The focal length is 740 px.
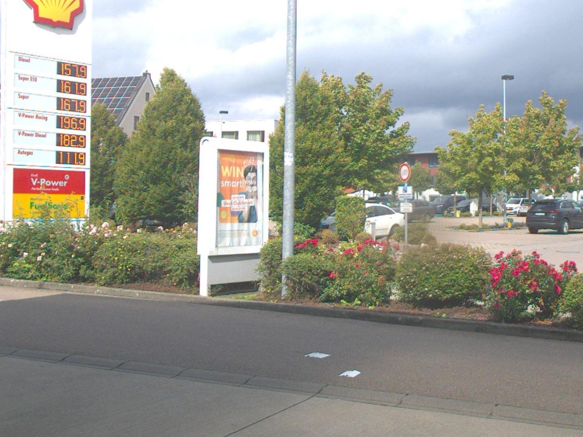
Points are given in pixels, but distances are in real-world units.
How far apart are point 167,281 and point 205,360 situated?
6.48 m

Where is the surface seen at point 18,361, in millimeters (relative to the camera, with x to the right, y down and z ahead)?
(-2828, 1419, 7915)

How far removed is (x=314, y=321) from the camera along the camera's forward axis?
991cm

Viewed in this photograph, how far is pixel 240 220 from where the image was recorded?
13.5 m

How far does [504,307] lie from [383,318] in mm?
1668

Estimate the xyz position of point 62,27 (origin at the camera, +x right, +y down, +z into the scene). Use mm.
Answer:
(-5381, -4285, 17680)

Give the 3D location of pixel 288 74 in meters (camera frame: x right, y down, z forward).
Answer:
(-0.05, -2.22, 11.90)

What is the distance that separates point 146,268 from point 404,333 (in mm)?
6061

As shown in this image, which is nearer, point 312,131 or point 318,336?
point 318,336

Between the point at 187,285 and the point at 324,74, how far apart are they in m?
20.0

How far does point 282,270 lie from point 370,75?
2289 centimetres

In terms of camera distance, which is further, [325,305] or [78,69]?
[78,69]

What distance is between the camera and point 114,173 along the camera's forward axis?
125 ft

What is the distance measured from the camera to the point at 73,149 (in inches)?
711

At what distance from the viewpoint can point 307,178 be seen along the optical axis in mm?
26575

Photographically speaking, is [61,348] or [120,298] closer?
[61,348]

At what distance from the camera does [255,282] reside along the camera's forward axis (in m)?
14.8

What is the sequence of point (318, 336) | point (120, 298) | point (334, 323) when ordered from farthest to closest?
point (120, 298), point (334, 323), point (318, 336)

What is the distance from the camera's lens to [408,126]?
3213 centimetres

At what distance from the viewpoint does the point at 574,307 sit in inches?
346

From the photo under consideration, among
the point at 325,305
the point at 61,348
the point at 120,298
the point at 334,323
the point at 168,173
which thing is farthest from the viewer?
the point at 168,173

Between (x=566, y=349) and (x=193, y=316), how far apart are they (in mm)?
5170

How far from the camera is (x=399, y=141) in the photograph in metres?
31.1
